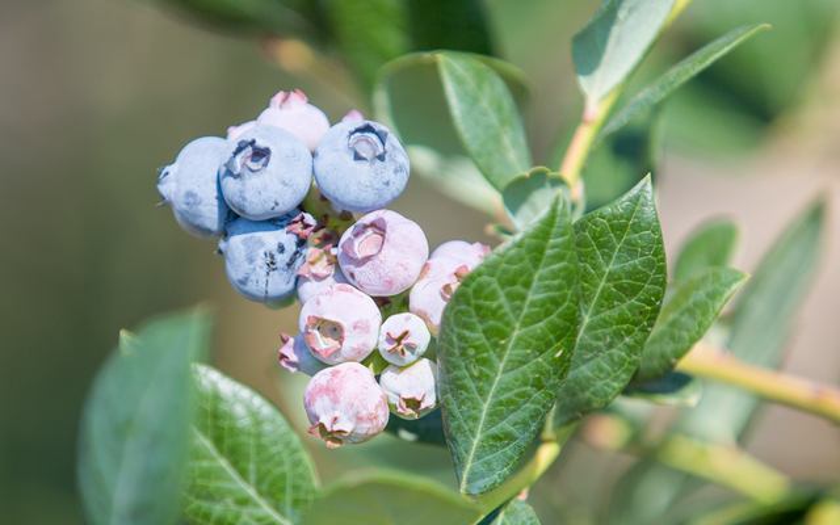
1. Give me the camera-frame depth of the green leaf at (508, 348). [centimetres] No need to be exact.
About 11 centimetres.
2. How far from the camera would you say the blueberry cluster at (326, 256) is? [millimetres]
It's 122 millimetres away.
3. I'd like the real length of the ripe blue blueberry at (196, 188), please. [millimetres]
15 millimetres, roughly.
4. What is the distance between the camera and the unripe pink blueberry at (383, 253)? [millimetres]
That's 115 millimetres.
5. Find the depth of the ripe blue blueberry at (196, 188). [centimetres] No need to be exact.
12 centimetres, roughly.
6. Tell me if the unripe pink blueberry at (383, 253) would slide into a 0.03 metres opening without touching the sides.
yes
